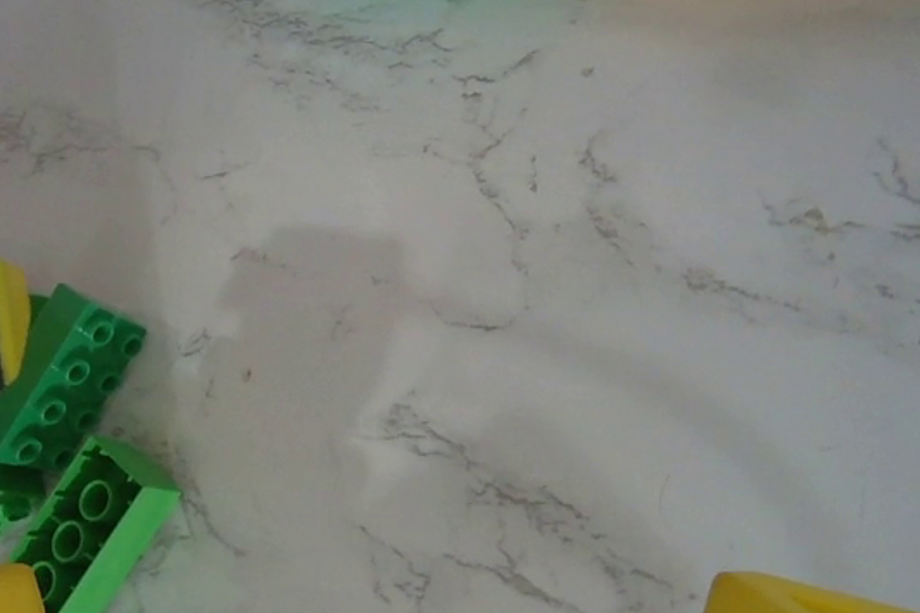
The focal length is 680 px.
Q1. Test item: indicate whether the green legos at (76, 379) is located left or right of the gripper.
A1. Left.

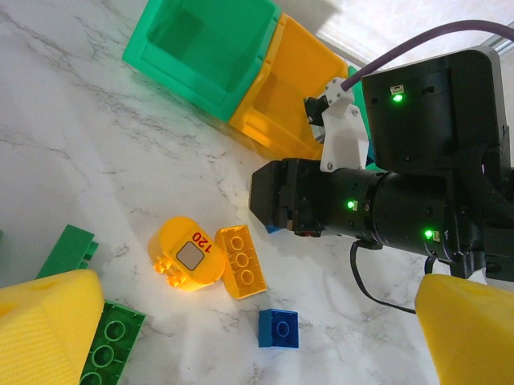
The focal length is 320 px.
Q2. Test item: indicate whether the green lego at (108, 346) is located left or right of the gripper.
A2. Left.

